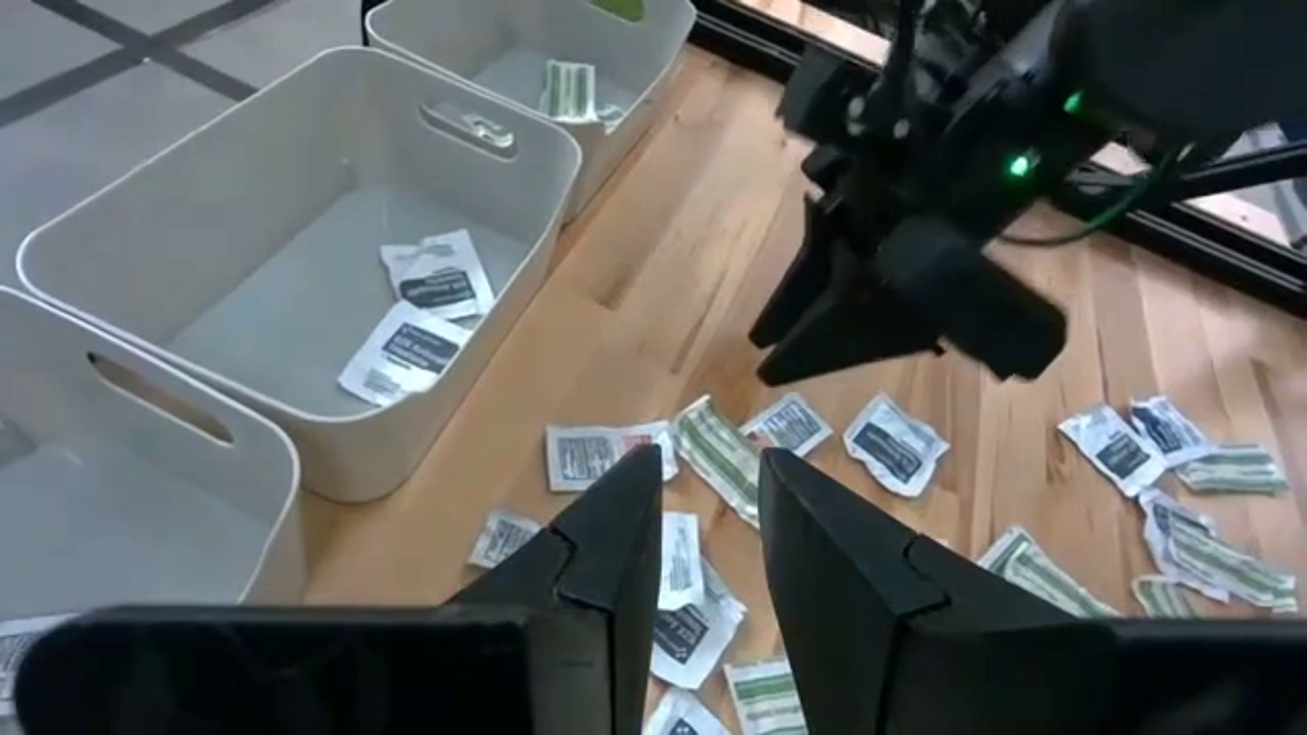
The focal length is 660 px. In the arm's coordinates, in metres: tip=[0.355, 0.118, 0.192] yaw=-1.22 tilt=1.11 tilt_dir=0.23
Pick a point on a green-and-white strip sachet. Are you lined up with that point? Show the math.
Green-and-white strip sachet: pixel (715, 448)
Where the gripper would land if lowered vertically: below the image
Error right in the image ≈ 0.060 m
Error up in the image ≈ 0.142 m
Image right, in the arm's axes = (cos(yaw), sin(yaw)) = (cos(-1.22), sin(-1.22)) = (0.344, -0.939)
Image up, in the arm's axes = (-sin(yaw), cos(yaw)) = (0.939, 0.344)
Move = error right × image right + error up × image up = 0.060 × (0.344, -0.939) + 0.142 × (0.939, 0.344) = (0.154, -0.007) m
Target = tip + move = (0.355, 0.118) + (0.154, -0.007) = (0.509, 0.111) m
Distance to move = √(0.154² + (-0.007)²) = 0.154 m
Lined up (within 0.02 m)? 0.154 ≥ 0.02, so no
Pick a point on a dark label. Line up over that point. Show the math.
Dark label: pixel (891, 452)
Where the gripper would land if lowered vertically: below the image
Error right in the image ≈ 0.161 m
Error up in the image ≈ 0.155 m
Image right, in the arm's axes = (cos(yaw), sin(yaw)) = (cos(-1.22), sin(-1.22)) = (0.344, -0.939)
Image up, in the arm's axes = (-sin(yaw), cos(yaw)) = (0.939, 0.344)
Move = error right × image right + error up × image up = 0.161 × (0.344, -0.939) + 0.155 × (0.939, 0.344) = (0.201, -0.098) m
Target = tip + move = (0.355, 0.118) + (0.201, -0.098) = (0.556, 0.020) m
Distance to move = √(0.201² + (-0.098)²) = 0.224 m
Lined up before the move (within 0.02 m)? 0.224 ≥ 0.02, so no
